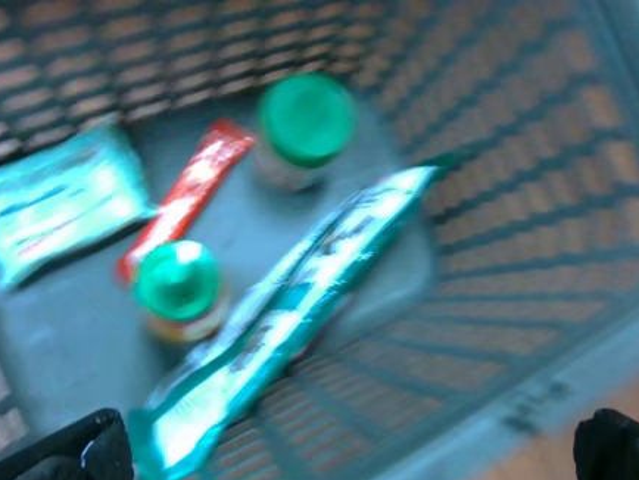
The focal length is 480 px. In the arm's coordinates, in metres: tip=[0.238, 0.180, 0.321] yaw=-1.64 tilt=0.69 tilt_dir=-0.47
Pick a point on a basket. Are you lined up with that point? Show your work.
Basket: pixel (573, 255)
Spot straight below the gripper: (258, 378)
Offset right in the image ≈ 0.189 m
Offset up in the image ≈ 0.076 m
Image right, in the arm's axes = (cos(yaw), sin(yaw)) = (cos(-1.64), sin(-1.64)) = (-0.069, -0.998)
Image up, in the arm's axes = (-sin(yaw), cos(yaw)) = (0.998, -0.069)
Move = offset right × image right + offset up × image up = 0.189 × (-0.069, -0.998) + 0.076 × (0.998, -0.069) = (0.063, -0.194) m
Goal = tip + move = (0.238, 0.180) + (0.063, -0.194) = (0.301, -0.014) m
Length of the move = √(0.063² + (-0.194)²) = 0.204 m
Lined up (within 0.02 m)? 0.204 ≥ 0.02, so no
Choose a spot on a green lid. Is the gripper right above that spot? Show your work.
Green lid: pixel (305, 109)
Spot straight below the gripper: (258, 378)
Offset right in the image ≈ 0.027 m
Offset up in the image ≈ 0.183 m
Image right, in the arm's axes = (cos(yaw), sin(yaw)) = (cos(-1.64), sin(-1.64)) = (-0.069, -0.998)
Image up, in the arm's axes = (-sin(yaw), cos(yaw)) = (0.998, -0.069)
Move = offset right × image right + offset up × image up = 0.027 × (-0.069, -0.998) + 0.183 × (0.998, -0.069) = (0.181, -0.040) m
Goal = tip + move = (0.238, 0.180) + (0.181, -0.040) = (0.419, 0.140) m
Length of the move = √(0.181² + (-0.040)²) = 0.185 m
Lined up (within 0.02 m)? 0.185 ≥ 0.02, so no
